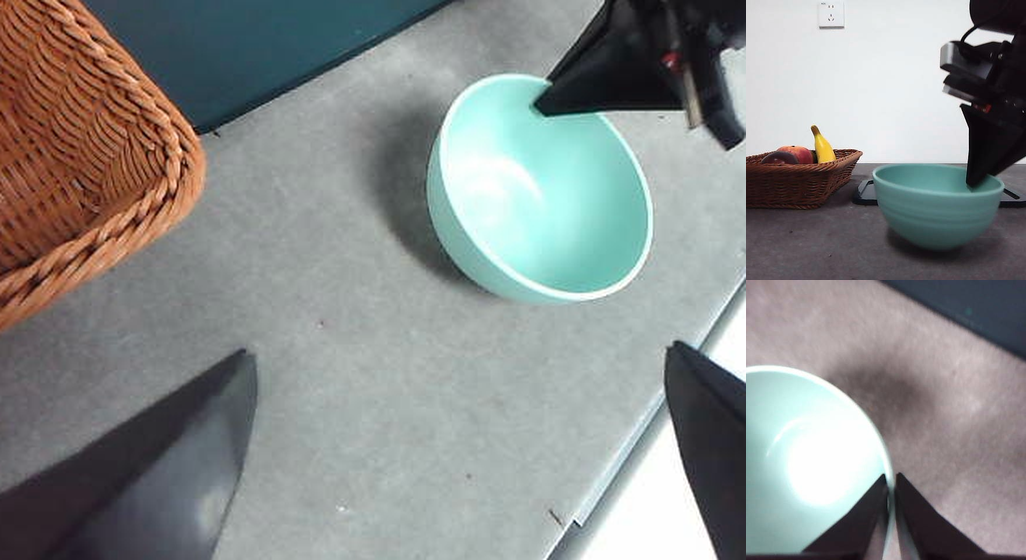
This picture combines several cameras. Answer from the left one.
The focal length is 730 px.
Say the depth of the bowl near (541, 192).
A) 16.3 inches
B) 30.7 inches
A

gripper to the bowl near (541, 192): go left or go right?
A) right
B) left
A

